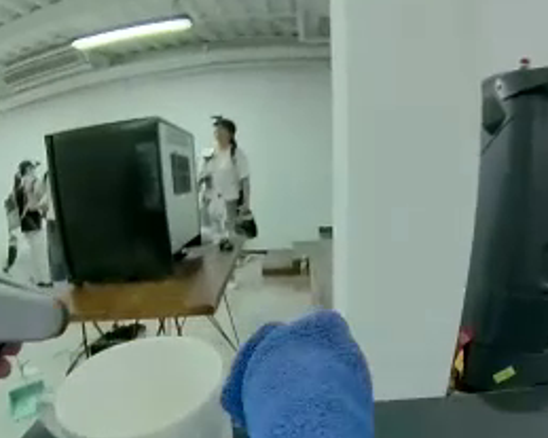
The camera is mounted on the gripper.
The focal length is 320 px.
larger camera distance point (295, 96) or point (284, 293):
point (295, 96)
closer one (point (513, 45), point (466, 231)):
point (466, 231)
range to point (506, 30):
871 mm
farther object (point (119, 168) | point (257, 140)):
point (257, 140)
measured distance point (119, 168) to point (513, 45):
1269 mm
direct distance point (295, 96)–point (257, 140):
699 mm
dist point (506, 30) to point (284, 293):
2483 mm
